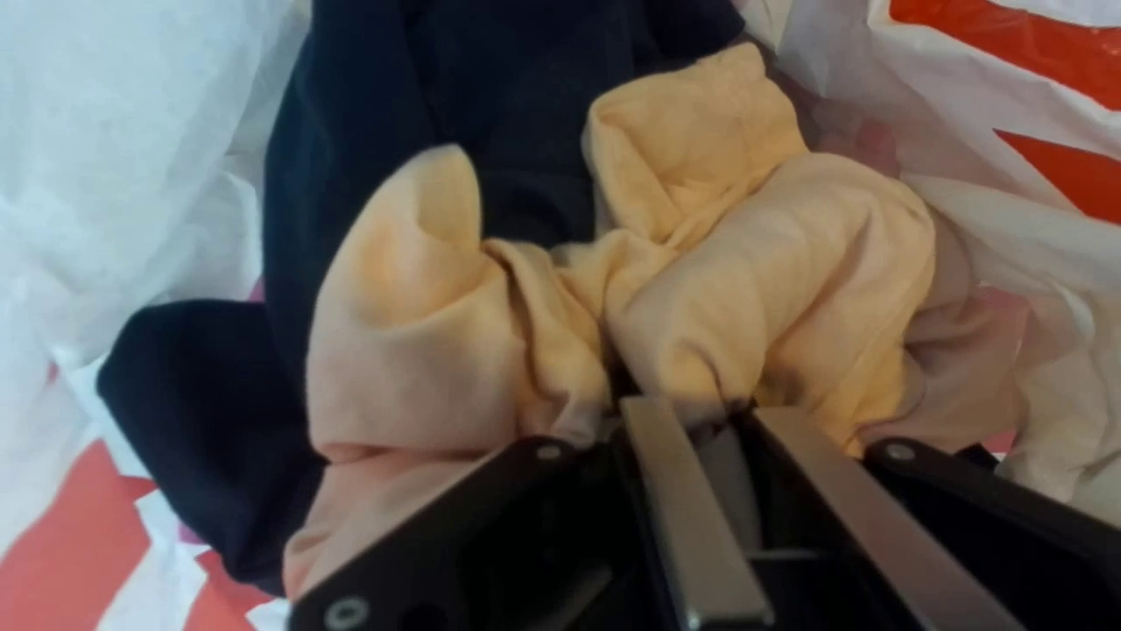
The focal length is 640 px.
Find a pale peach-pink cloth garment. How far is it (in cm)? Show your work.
Position in the image: (749, 283)
Endpoints: (308, 375), (928, 214)
Span in the image = sqrt((928 - 308)**2 + (375 - 214)**2) = 641 px
True span ~ 14.5 cm
Distance = focal length * true span / span in the image = 640 * 14.5 / 641 = 14.5 cm
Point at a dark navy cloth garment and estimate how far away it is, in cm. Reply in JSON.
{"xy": [480, 75], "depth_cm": 16.6}
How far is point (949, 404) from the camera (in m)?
0.170
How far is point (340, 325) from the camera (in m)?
0.127
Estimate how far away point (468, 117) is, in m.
0.165
